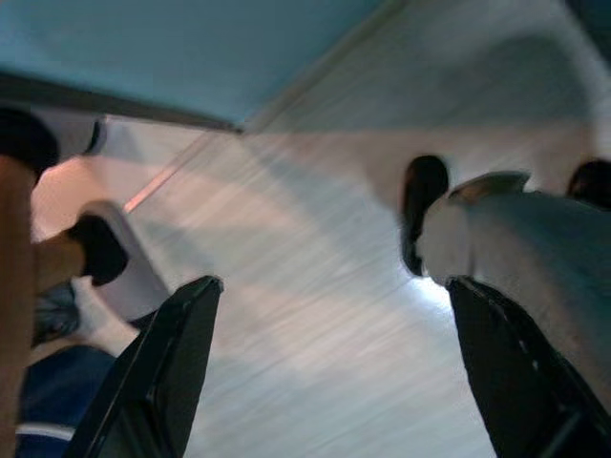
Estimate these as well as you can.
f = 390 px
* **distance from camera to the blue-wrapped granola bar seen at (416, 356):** Can't see any blue-wrapped granola bar
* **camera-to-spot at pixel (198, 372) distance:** 89 millimeters
